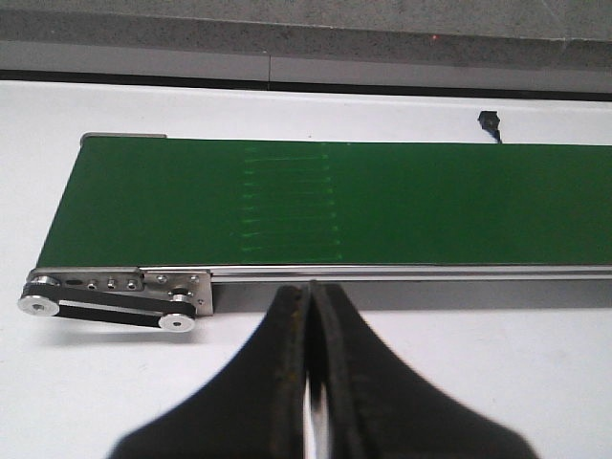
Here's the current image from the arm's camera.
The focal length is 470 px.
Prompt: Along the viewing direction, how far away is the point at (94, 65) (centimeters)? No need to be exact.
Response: 60cm

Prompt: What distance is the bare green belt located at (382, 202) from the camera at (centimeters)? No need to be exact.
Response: 42cm

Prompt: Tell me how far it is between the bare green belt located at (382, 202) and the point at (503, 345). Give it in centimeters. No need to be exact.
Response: 16cm

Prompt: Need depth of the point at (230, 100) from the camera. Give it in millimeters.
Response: 610mm

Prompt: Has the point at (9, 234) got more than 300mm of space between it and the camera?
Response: Yes

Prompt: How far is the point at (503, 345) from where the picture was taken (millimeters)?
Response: 411mm

